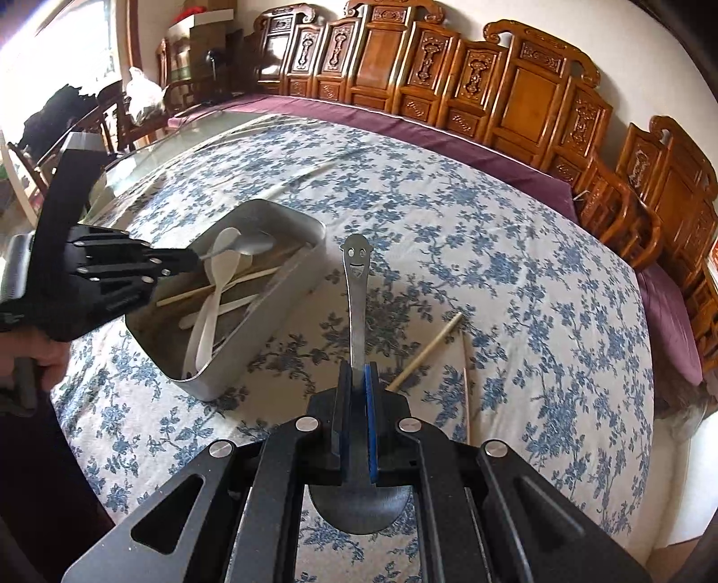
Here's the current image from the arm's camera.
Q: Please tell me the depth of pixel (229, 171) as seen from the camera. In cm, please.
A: 44cm
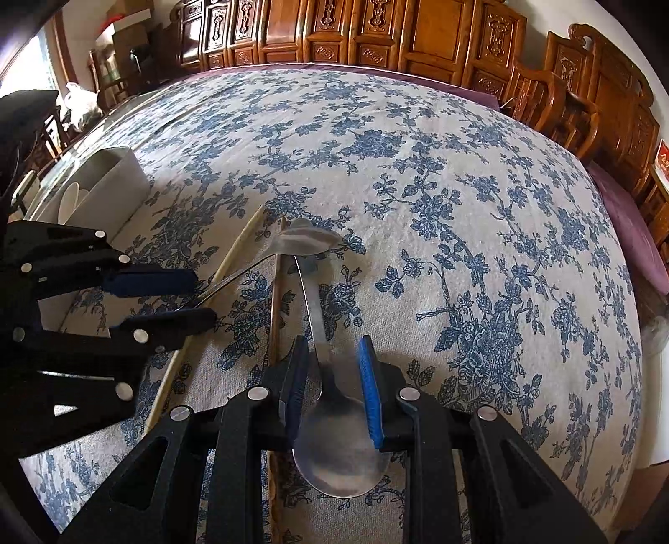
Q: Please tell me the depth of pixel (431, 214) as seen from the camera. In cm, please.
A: 18cm
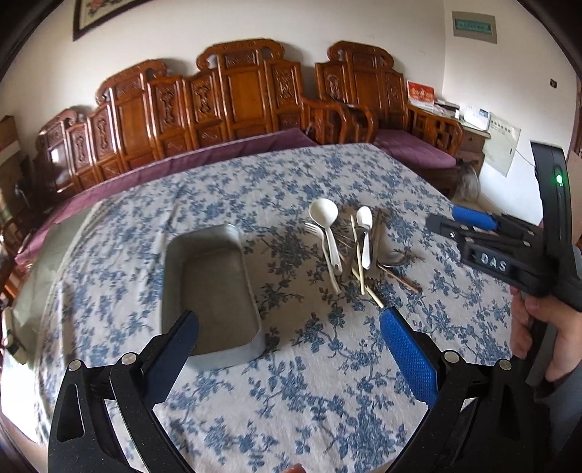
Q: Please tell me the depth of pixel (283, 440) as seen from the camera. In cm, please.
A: 16cm
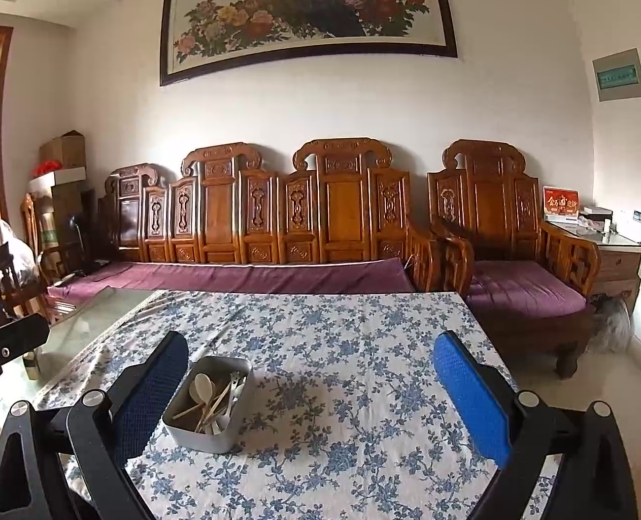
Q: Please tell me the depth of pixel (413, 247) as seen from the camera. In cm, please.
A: 135cm
